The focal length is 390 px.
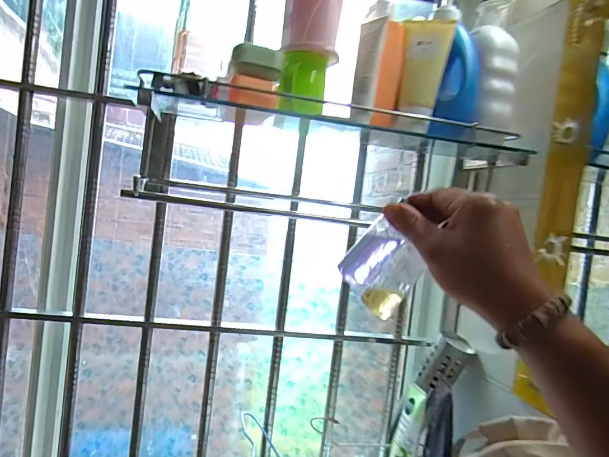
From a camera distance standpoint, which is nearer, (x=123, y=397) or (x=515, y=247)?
(x=515, y=247)

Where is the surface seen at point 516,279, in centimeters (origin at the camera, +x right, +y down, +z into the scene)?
(12.9, 3.1, 25.6)

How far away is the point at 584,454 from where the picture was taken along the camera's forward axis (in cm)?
24.6

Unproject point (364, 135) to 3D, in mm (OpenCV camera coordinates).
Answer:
(100, -160, 689)

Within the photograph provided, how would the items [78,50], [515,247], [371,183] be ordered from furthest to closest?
[371,183] → [78,50] → [515,247]

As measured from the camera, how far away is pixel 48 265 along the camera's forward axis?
0.612 m

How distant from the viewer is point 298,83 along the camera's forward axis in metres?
0.591

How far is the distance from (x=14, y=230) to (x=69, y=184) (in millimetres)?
120

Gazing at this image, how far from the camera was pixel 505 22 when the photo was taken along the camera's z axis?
0.749m

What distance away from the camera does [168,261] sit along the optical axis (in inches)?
28.13

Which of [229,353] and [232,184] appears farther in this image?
[229,353]

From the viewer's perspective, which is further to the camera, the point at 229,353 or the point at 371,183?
the point at 371,183

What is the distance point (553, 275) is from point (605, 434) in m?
0.410

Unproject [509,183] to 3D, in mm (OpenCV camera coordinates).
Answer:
(364, -81, 748)

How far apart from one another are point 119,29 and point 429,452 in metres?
0.899

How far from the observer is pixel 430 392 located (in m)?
0.688

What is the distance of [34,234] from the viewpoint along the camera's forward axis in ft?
2.147

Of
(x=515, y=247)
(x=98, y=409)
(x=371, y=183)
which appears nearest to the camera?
(x=515, y=247)

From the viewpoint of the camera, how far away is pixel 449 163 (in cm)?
81.6

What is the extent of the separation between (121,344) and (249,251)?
0.968 ft

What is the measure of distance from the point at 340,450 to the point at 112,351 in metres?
0.485

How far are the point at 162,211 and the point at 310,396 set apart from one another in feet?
1.583

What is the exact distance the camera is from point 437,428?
636 mm
